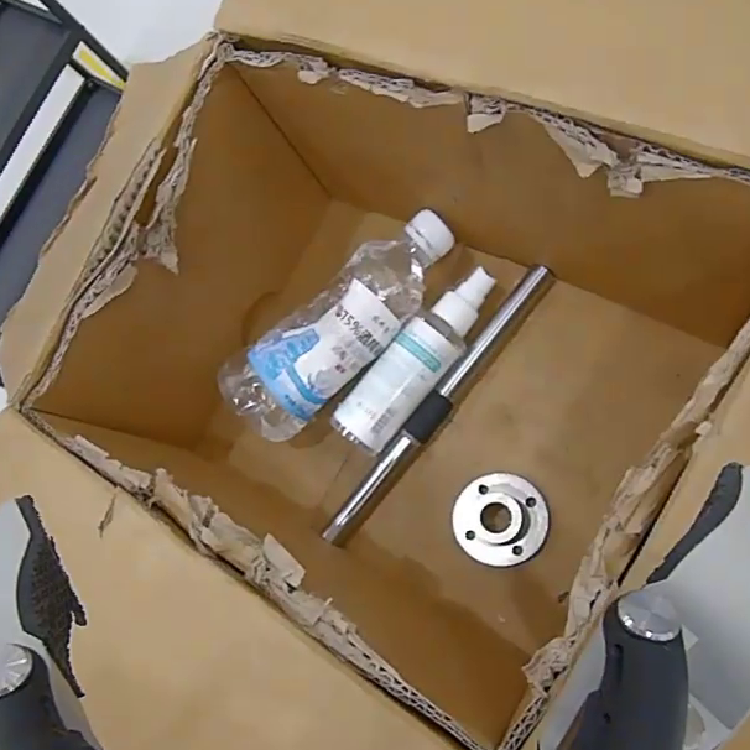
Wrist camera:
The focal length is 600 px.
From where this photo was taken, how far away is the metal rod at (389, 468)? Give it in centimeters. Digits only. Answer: 39.4
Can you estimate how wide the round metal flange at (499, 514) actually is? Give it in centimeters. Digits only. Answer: 5.8
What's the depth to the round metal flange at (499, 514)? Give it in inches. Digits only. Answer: 14.4
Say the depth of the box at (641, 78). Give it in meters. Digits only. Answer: 0.224
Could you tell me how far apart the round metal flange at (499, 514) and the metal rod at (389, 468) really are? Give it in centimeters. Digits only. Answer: 7.8
